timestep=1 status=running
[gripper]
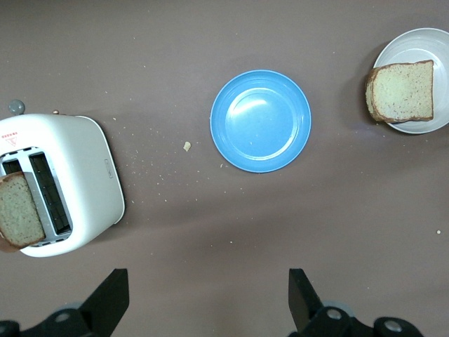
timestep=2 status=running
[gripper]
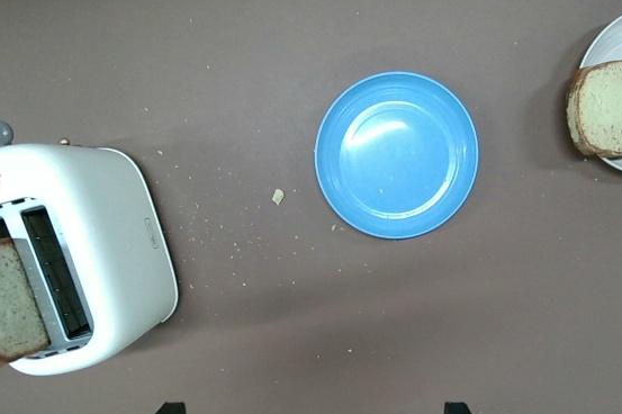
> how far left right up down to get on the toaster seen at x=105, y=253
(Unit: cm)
22.1 centimetres to the left, 3.3 centimetres up
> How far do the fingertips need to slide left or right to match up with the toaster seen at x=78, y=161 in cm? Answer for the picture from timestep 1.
22.4 centimetres to the left
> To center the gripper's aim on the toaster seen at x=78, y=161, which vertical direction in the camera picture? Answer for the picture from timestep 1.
Up
